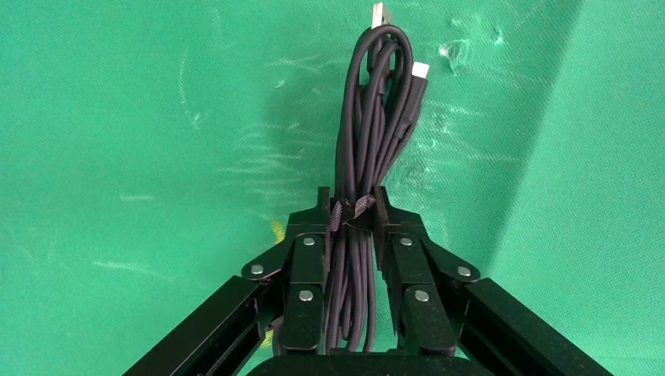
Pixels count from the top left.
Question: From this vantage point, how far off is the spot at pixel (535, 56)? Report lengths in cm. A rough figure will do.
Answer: 16

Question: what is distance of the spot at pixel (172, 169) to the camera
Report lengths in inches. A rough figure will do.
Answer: 7

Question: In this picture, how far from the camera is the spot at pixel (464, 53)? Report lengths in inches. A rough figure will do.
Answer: 6

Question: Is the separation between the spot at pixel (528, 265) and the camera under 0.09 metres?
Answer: no

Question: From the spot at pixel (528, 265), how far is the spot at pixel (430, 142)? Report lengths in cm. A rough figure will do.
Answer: 8

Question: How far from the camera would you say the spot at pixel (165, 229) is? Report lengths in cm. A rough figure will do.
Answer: 18

